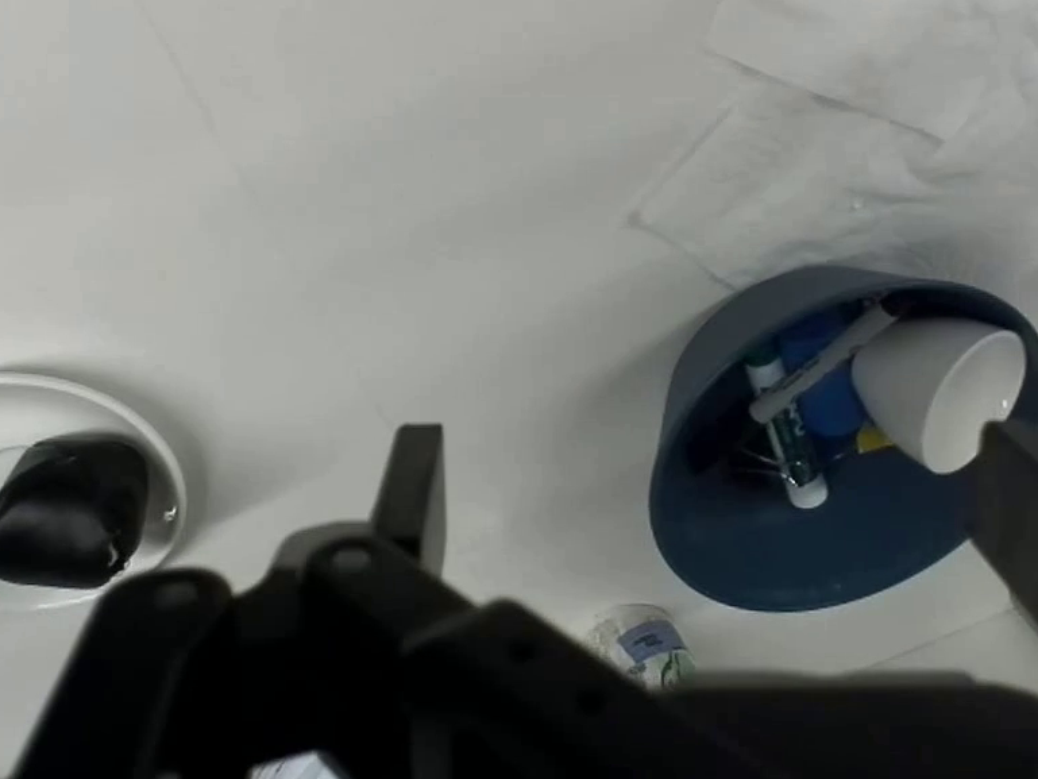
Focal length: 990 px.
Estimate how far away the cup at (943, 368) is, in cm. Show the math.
Physical size ≈ 5.6 cm
Edges: (890, 437), (980, 323)
Apparent size = √((980 - 890)² + (437 - 323)²) = 145 px
Depth = focal length × physical size / apparent size = 990 × 5.6 / 145 = 38.2 cm
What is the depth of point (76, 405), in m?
0.390
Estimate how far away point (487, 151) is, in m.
0.369
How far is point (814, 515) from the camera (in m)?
0.471
